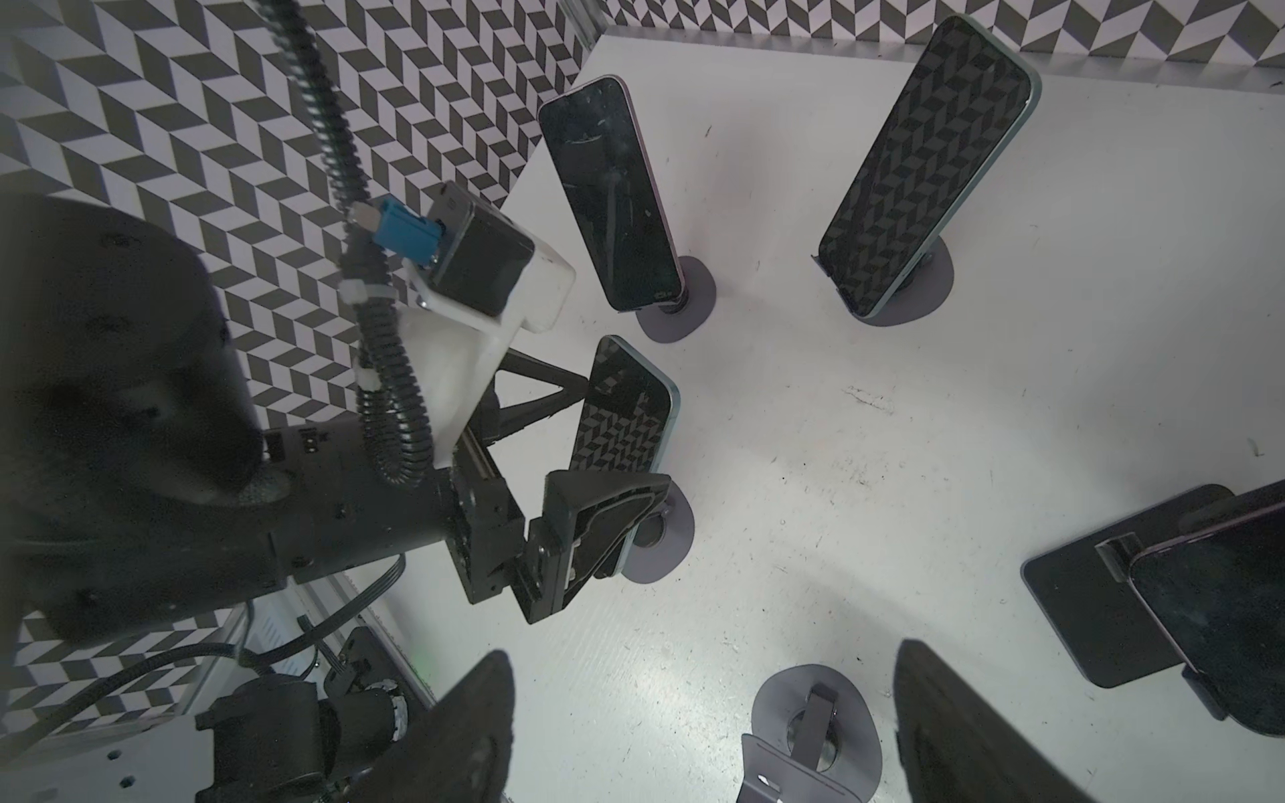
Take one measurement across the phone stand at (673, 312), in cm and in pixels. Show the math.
True span ≈ 8.2 cm
Edges: (652, 339), (708, 270)
Span in the image = √((708 - 652)² + (339 - 270)²) = 89 px
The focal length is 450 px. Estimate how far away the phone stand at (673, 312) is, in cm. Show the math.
Depth = focal length · true span / span in the image = 450 · 8.2 / 89 = 41.5 cm
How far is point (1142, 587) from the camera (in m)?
0.20
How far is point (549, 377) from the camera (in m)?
0.29
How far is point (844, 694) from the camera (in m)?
0.30
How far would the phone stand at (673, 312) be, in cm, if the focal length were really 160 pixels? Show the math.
Depth = focal length · true span / span in the image = 160 · 8.2 / 89 = 14.7 cm
